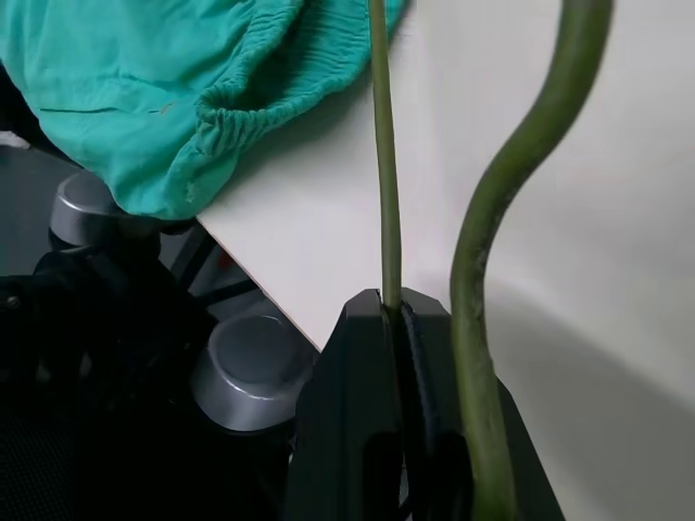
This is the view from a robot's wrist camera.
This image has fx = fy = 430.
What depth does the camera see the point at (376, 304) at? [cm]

around 8.2 centimeters

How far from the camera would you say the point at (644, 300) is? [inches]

around 4.5 inches

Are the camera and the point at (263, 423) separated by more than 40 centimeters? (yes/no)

no

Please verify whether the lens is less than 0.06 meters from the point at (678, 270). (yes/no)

no

